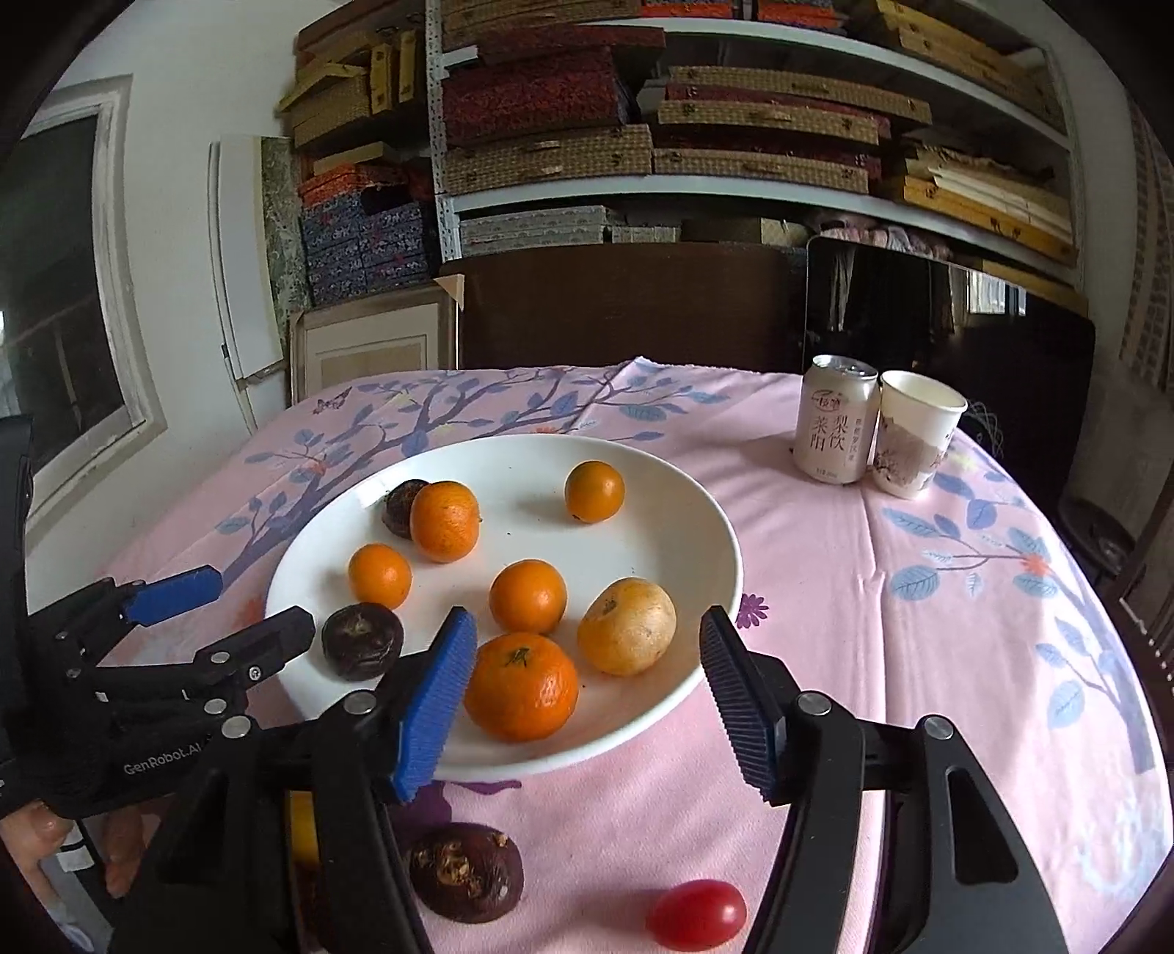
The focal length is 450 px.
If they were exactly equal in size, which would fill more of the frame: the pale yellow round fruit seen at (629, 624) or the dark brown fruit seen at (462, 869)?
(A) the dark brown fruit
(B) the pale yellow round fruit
(A) the dark brown fruit
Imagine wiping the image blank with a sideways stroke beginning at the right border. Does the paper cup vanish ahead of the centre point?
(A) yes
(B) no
(A) yes
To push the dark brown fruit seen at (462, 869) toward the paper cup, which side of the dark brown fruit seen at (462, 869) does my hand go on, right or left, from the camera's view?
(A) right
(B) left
(B) left
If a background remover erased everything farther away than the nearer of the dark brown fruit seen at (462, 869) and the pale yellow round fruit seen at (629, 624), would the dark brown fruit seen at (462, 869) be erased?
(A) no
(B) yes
(A) no
